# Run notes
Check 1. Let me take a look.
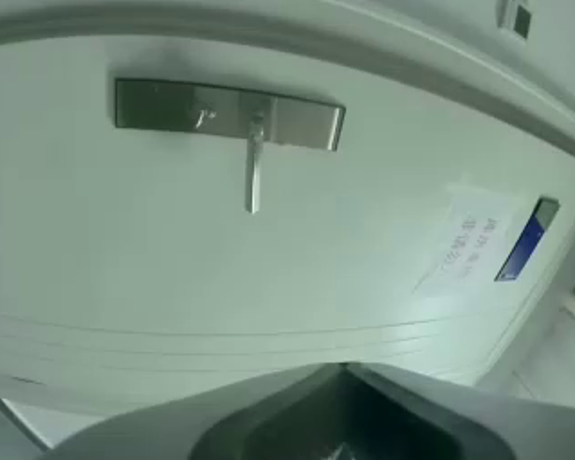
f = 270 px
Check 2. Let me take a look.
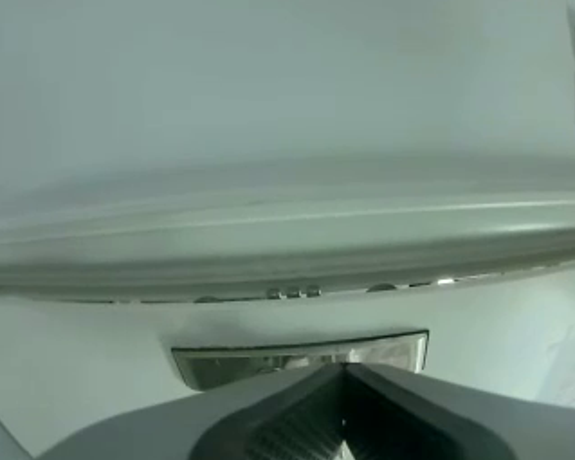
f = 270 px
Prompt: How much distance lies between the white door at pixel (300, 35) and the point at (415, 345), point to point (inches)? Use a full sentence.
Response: The white door at pixel (300, 35) and the point at (415, 345) sit about 16.2 in from each other.

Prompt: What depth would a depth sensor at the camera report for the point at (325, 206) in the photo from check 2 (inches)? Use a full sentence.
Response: The depth of the point at (325, 206) in the photo from check 2 is 12.0 in.

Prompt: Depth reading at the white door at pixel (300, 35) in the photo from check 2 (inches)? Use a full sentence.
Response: Looking through the camera, the white door at pixel (300, 35) in the photo from check 2 is about 10.5 in away.

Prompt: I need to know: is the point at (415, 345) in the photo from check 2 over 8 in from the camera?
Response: yes

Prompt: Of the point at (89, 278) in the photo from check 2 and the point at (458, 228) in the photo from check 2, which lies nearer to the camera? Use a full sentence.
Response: In the comparison between the point at (89, 278) in the photo from check 2 and the point at (458, 228) in the photo from check 2, the closer to the camera is the point at (458, 228) in the photo from check 2.

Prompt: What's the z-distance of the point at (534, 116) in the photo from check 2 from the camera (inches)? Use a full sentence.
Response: The point at (534, 116) in the photo from check 2 lies at roughly 10.2 in from the camera.

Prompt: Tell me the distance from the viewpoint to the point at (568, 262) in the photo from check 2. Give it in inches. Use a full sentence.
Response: The point at (568, 262) in the photo from check 2 is at a depth of 11.2 in.

